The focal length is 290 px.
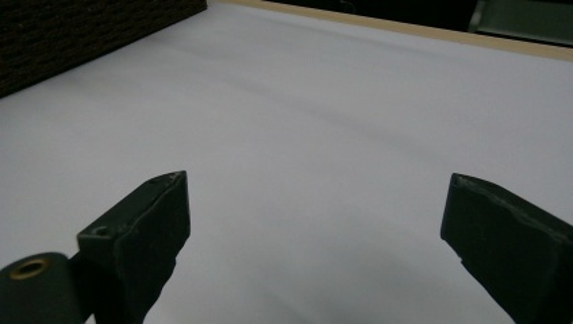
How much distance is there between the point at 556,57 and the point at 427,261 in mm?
363

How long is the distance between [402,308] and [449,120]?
0.571 feet

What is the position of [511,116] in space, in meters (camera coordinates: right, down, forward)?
(0.196, -0.039, 0.254)

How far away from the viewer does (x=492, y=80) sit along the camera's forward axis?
29.6 centimetres

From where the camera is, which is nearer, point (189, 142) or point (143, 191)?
point (143, 191)

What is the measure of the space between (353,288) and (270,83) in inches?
9.00

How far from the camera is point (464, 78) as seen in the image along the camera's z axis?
301mm

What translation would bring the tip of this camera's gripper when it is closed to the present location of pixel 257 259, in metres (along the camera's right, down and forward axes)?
(-0.026, 0.052, 0.064)

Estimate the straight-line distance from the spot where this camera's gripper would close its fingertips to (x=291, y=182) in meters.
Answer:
0.106

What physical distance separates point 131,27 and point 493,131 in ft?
1.509

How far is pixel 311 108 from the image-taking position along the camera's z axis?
0.281m

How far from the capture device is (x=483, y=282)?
78 millimetres

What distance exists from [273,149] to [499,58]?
0.923 ft

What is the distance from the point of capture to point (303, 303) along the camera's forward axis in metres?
0.156

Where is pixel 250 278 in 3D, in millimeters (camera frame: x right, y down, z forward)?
(-20, 67, 168)

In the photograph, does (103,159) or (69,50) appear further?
(69,50)

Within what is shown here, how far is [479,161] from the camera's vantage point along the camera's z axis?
22.0 centimetres

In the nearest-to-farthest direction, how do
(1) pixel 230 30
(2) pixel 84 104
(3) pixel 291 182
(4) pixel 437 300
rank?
(4) pixel 437 300 → (3) pixel 291 182 → (2) pixel 84 104 → (1) pixel 230 30

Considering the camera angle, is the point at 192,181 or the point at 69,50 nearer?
the point at 192,181

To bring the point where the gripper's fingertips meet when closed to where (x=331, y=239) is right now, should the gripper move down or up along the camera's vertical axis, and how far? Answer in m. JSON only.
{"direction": "down", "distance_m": 0.042}

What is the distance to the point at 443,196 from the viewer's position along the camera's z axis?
0.200 m

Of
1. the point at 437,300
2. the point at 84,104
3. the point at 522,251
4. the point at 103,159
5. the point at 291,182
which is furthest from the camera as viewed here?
the point at 84,104

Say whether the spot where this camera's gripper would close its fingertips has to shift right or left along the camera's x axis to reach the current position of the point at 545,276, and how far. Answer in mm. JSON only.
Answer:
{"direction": "right", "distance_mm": 47}

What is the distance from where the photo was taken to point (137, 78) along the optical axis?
348mm

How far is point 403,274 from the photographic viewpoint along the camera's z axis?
0.164 meters

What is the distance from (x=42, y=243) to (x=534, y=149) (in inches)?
14.17

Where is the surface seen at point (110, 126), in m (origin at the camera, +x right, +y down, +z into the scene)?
(-0.170, -0.035, 0.283)
